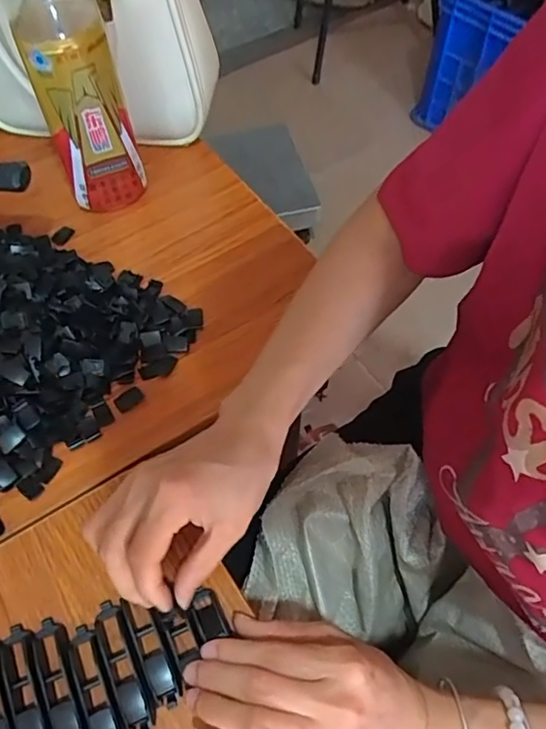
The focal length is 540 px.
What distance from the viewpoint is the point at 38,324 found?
0.402 metres

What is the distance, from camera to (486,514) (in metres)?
0.298

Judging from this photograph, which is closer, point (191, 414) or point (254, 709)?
point (254, 709)

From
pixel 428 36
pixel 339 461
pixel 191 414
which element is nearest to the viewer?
pixel 191 414

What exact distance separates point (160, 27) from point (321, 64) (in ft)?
3.989

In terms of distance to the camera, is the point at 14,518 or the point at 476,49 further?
the point at 476,49

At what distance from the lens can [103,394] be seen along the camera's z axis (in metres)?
0.398

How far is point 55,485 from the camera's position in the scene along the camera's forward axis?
362 mm

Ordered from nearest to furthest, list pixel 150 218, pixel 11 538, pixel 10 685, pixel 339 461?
pixel 10 685 < pixel 11 538 < pixel 339 461 < pixel 150 218

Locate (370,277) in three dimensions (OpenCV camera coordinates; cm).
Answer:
(6.2, -5.3, 36.9)

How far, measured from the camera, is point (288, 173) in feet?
3.809

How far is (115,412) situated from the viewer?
39.1cm

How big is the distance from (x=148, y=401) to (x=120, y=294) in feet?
0.313

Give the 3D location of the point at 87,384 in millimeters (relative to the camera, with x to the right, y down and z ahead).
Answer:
(-138, 17, 393)

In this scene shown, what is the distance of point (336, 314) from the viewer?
0.362m

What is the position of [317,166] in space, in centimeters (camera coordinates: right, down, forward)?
(10.7, -49.4, 148.3)

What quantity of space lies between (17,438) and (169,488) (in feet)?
0.508

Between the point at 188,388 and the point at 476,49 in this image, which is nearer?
the point at 188,388

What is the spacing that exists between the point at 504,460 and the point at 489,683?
0.248 meters

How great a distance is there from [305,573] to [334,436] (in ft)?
0.404

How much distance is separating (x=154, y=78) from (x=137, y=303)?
0.200m

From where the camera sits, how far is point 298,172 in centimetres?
117.3

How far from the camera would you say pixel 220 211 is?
0.507 meters
